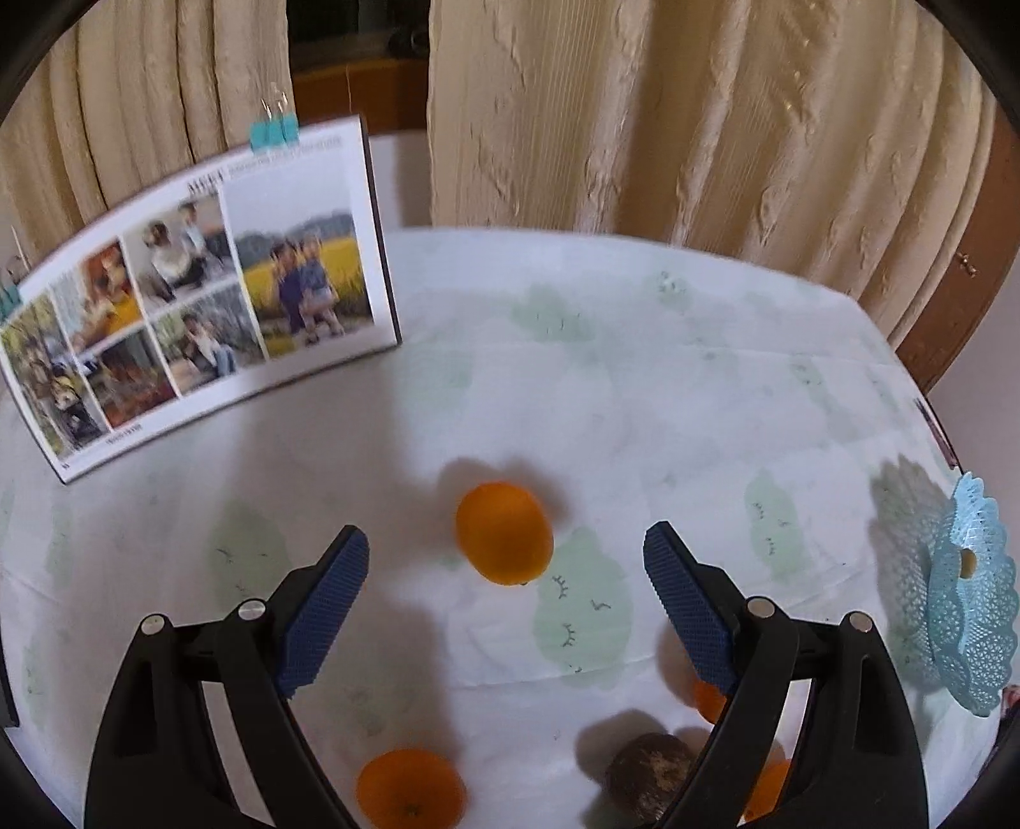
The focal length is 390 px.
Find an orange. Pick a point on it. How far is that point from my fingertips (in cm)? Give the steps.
Where the fingertips would meet: at (505, 523), depth ≈ 13.1 cm
Orange: at (504, 534), depth ≈ 14.1 cm
Ahead = object depth − fingertip depth = 14.1 − 13.1 = 1.0 cm
Right of the fingertips ≈ 0.0 cm
Down from the fingertips ≈ 0.7 cm
Total distance = √(ahead² + right² + down²) = √(1.0² + 0.0² + 0.7²) = 1.2 cm
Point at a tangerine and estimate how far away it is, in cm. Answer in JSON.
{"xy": [709, 701], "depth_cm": 11.1}
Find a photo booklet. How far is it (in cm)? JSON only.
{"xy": [242, 277], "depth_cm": 16.6}
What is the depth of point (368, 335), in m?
0.223
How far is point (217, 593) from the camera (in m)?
0.136
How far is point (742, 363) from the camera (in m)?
0.255
